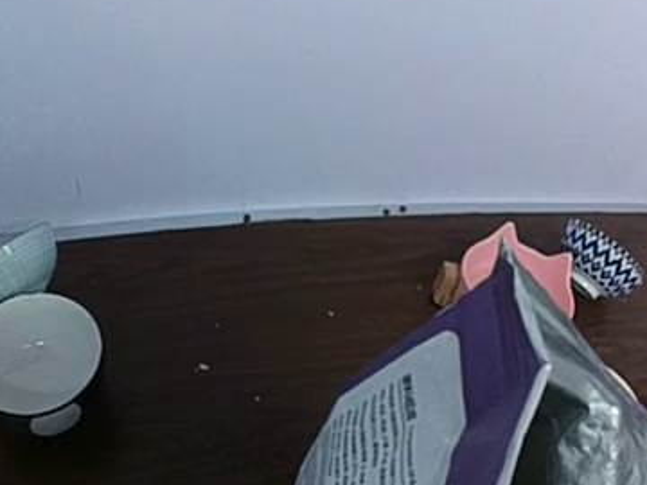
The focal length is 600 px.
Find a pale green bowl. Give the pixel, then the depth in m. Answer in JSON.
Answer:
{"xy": [2, 268], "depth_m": 0.436}

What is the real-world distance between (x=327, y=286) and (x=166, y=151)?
0.703 ft

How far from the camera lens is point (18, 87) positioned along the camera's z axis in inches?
19.44

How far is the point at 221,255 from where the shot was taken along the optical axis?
60.9cm

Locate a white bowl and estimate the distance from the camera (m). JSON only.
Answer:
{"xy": [33, 354], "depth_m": 0.419}

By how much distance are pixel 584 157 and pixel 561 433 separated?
2.298 ft

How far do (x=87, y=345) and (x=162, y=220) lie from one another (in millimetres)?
231

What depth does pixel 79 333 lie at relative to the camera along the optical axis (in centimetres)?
43.5

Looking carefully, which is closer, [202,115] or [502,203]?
[202,115]

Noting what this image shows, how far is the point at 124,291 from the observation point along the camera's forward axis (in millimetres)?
551

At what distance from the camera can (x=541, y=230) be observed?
2.538ft

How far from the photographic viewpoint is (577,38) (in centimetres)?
64.2

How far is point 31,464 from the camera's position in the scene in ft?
1.337

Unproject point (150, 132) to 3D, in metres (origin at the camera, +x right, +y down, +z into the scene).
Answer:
(-0.171, -0.111, 0.578)

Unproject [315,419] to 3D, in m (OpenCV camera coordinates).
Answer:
(-0.008, 0.147, 0.489)

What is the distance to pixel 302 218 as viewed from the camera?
0.677 meters

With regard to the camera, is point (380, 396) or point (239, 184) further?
point (239, 184)

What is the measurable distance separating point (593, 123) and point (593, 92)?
0.053 metres

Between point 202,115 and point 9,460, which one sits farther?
point 202,115
